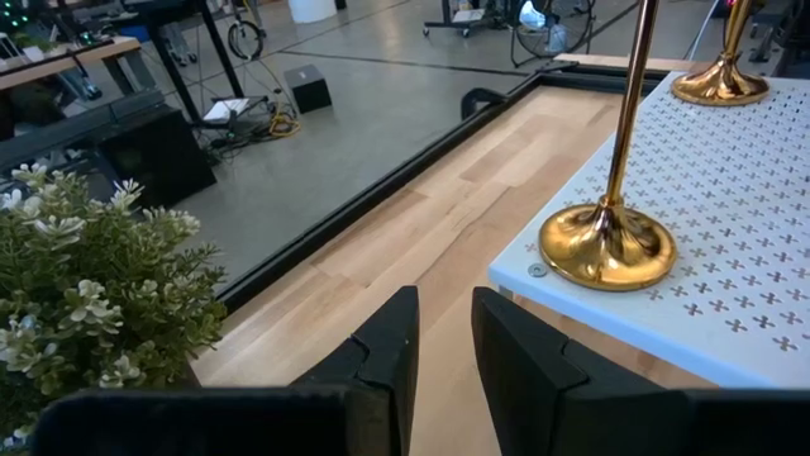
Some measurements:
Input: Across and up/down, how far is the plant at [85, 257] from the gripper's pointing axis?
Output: Go 20cm left and 4cm down.
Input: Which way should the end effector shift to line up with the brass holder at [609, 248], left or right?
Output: Easy: right.
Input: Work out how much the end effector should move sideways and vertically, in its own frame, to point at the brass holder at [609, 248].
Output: Move 9cm right and 2cm down.
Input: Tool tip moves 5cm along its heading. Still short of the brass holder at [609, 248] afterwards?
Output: Yes.
